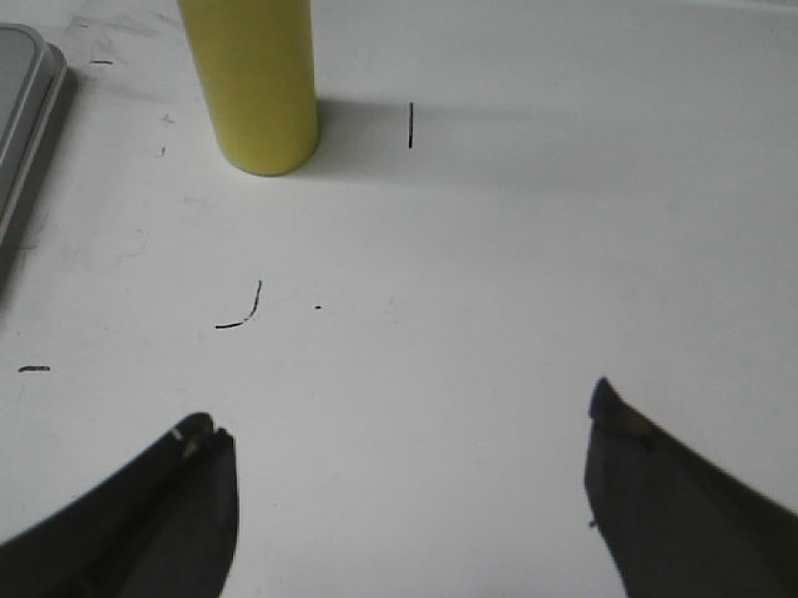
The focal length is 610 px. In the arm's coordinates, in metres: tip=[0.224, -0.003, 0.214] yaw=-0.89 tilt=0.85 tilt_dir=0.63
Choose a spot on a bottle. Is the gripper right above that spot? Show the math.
Bottle: at (251, 44)
Where the gripper would land: (388, 551)
Error right in the image ≈ -0.066 m
Error up in the image ≈ 0.209 m
Image right, in the arm's axes = (cos(yaw), sin(yaw)) = (cos(-0.89), sin(-0.89)) = (0.629, -0.777)
Image up, in the arm's axes = (-sin(yaw), cos(yaw)) = (0.777, 0.629)
Move = error right × image right + error up × image up = -0.066 × (0.629, -0.777) + 0.209 × (0.777, 0.629) = (0.121, 0.183) m
New position = tip + move = (0.224, -0.003) + (0.121, 0.183) = (0.345, 0.180) m
Length of the move = √(0.121² + 0.183²) = 0.219 m
Lined up (within 0.02 m)? 0.219 ≥ 0.02, so no
